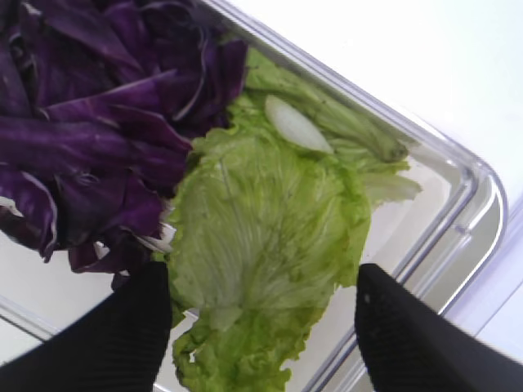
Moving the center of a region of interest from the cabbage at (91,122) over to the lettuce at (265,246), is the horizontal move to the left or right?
Right
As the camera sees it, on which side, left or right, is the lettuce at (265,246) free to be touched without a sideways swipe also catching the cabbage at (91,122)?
Right
